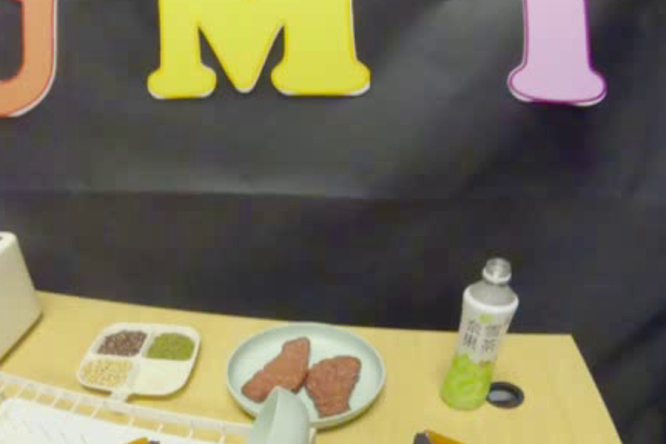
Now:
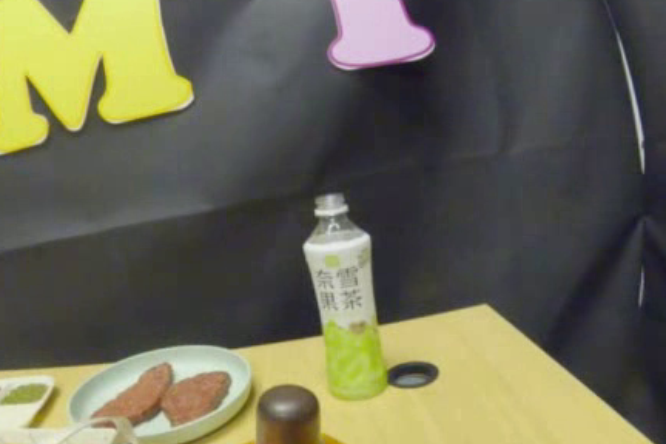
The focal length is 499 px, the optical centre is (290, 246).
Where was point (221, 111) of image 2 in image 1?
[392, 107]
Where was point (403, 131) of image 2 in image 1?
[551, 162]
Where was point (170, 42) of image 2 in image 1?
[356, 26]
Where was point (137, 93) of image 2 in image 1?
[314, 70]
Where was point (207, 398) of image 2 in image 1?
[344, 384]
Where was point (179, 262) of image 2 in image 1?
[322, 235]
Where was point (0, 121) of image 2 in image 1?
[165, 65]
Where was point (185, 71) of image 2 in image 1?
[366, 59]
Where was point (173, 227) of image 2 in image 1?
[325, 204]
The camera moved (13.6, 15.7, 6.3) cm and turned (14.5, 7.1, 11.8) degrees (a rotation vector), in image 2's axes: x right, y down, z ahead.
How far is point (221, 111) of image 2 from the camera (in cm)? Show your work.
Same point in image 1: (392, 107)
Lens distortion: too large to triangulate
Estimated depth ≈ 70.3 cm
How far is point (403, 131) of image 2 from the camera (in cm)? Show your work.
Same point in image 1: (551, 162)
Lens distortion: too large to triangulate
Estimated depth ≈ 71.7 cm
